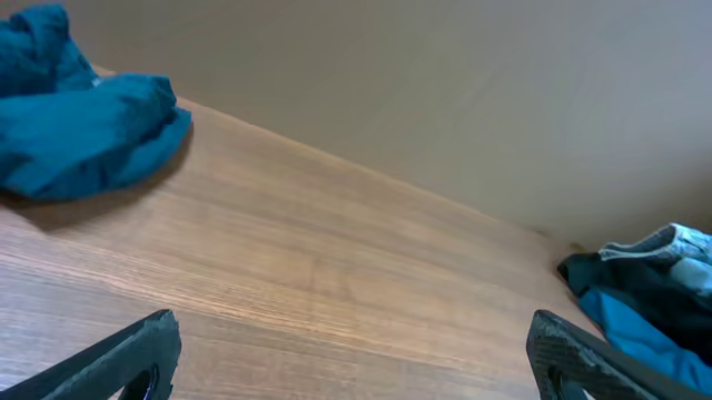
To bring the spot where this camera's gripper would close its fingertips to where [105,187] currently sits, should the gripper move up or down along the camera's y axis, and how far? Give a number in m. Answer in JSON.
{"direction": "up", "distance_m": 0.045}

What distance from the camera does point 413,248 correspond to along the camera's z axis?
0.491 meters

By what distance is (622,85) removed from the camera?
57.9 centimetres

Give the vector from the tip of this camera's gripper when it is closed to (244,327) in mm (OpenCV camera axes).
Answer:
(-86, 65, 186)

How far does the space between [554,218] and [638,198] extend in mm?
166

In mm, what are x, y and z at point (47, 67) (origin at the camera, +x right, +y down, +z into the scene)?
(-309, -134, 357)

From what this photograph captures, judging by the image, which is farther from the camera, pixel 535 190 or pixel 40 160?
pixel 535 190

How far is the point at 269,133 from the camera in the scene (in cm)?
58.5

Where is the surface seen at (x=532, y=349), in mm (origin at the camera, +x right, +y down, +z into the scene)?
(46, 39, 94)

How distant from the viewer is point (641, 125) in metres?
0.624

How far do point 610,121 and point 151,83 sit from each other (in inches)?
27.47

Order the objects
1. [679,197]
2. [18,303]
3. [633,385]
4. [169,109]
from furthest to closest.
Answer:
[679,197], [169,109], [18,303], [633,385]

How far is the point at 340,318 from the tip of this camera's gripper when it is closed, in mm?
249

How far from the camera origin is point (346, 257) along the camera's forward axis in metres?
0.411

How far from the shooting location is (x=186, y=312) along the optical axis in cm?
26.9

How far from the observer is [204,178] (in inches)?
16.27

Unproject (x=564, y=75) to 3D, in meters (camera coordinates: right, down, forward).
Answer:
(0.330, -0.199, 0.566)

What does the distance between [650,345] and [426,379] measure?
0.408m

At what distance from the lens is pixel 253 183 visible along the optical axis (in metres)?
0.449

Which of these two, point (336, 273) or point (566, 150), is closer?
point (336, 273)

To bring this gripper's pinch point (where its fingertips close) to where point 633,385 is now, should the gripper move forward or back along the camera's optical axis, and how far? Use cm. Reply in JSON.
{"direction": "back", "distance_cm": 3.5}

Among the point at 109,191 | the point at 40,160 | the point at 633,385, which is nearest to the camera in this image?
the point at 633,385

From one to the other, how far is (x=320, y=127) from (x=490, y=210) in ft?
1.225

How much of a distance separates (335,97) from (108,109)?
12.84 inches

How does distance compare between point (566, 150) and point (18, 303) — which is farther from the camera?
point (566, 150)

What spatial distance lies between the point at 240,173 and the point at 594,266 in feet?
1.972

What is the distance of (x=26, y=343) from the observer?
20.9 centimetres
